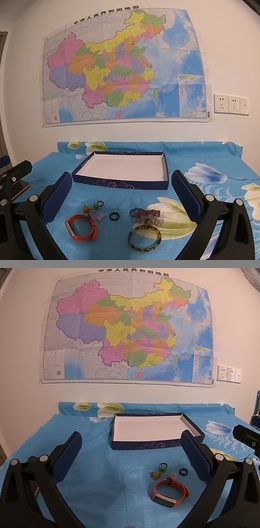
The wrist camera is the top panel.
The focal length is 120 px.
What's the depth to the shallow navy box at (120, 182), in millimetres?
The camera is 311 millimetres from the shallow navy box at (120, 182).

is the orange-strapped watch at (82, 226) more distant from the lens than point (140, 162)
No

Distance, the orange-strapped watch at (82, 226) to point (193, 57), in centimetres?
My estimate is 70.3 centimetres.

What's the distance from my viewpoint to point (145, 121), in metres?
It's roughly 0.541 metres from the lens.

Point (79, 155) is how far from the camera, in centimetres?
Point (79, 155) sits about 54.9 centimetres away.

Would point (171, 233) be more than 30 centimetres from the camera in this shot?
No

